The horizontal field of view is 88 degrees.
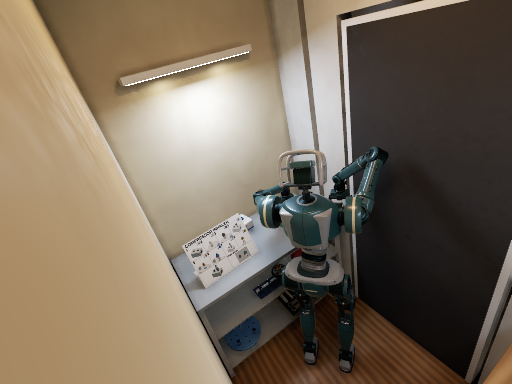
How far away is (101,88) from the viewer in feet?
4.598

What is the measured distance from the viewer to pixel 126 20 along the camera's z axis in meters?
1.365

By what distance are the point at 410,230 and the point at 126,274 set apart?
166.5 cm

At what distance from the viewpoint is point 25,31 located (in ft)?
0.554

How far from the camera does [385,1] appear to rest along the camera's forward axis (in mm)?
1079

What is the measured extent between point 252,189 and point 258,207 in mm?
672

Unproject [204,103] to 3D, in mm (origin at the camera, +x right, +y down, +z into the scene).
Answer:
(-332, -570, 1712)

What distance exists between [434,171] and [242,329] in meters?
1.714

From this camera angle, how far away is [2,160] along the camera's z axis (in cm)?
4.0

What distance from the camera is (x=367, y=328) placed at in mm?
2011

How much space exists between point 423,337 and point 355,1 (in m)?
2.025

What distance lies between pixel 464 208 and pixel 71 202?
1473 mm

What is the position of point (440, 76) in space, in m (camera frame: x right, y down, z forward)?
(0.717, -0.449, 1.032)

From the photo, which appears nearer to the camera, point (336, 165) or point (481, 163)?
point (481, 163)

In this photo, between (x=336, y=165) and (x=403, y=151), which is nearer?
(x=403, y=151)

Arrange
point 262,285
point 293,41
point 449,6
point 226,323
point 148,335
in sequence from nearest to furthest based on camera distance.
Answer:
point 148,335 → point 449,6 → point 293,41 → point 226,323 → point 262,285

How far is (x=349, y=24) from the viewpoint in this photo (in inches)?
49.27

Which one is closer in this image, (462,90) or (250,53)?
(462,90)

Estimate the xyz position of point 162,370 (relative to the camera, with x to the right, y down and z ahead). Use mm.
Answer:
(-25, 47, 70)

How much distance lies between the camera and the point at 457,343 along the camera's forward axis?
1.546 m

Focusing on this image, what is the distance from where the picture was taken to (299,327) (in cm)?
213.4

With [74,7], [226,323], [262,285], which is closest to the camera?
[74,7]

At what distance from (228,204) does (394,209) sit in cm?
114.3
